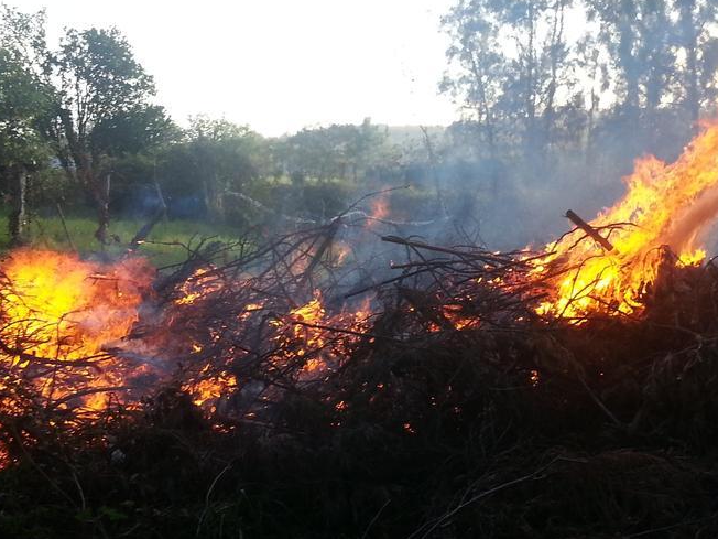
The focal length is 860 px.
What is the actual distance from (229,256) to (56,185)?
52.9ft

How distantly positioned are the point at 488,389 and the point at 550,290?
160 cm

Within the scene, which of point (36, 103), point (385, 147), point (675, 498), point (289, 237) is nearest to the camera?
point (675, 498)

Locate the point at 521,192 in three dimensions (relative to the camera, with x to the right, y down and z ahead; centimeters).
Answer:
(520, -246, 2700)

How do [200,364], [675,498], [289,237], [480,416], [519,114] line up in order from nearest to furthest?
[675,498] → [480,416] → [200,364] → [289,237] → [519,114]

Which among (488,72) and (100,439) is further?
(488,72)

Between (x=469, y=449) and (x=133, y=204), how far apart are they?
84.7 ft

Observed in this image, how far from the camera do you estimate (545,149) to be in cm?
2806

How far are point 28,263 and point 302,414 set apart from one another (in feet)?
17.8

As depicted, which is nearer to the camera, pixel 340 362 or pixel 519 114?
pixel 340 362

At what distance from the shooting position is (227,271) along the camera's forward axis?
8.05m

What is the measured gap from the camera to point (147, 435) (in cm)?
527

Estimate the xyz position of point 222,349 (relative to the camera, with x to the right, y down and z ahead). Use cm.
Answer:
(-99, 59, 643)

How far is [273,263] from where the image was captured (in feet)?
25.2

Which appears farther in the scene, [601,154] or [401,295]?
[601,154]

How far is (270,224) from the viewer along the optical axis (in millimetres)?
19016

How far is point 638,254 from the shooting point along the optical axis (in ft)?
20.7

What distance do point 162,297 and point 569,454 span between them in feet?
15.5

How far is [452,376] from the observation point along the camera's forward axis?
5112 mm

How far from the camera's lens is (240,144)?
32631mm

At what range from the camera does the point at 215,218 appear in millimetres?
27770

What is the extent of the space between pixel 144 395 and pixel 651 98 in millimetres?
22977

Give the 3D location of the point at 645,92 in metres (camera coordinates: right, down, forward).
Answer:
(8.94, -5.54, 25.97)
